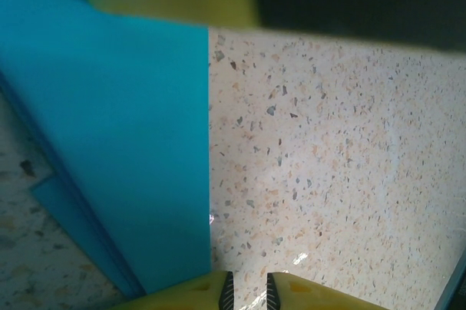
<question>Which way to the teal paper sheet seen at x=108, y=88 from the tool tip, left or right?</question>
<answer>Left, that's it.</answer>
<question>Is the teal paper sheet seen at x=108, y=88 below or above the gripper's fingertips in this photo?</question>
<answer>In the photo, the teal paper sheet seen at x=108, y=88 is above the gripper's fingertips.</answer>
